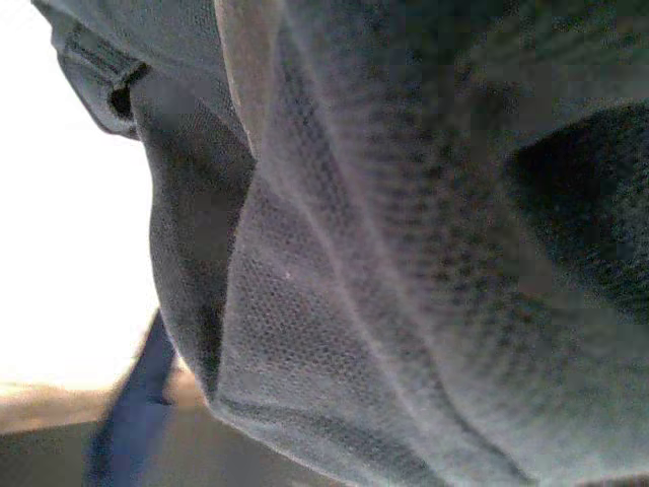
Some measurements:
Relative to the camera, the spot at pixel (305, 57) sits at a depth of 6.5cm.
The actual distance between the spot at pixel (381, 283) and the spot at pixel (543, 296) is close to 2.4cm.
Measured from the camera, the spot at pixel (381, 283) is 6.3cm away.
The scene depth at the spot at pixel (543, 296) is 6.0cm.
The distance separating the spot at pixel (331, 96) and the spot at pixel (461, 385) is roughly 4.9cm.
Relative to the camera, the spot at pixel (331, 96) sits at a depth of 6.3cm.
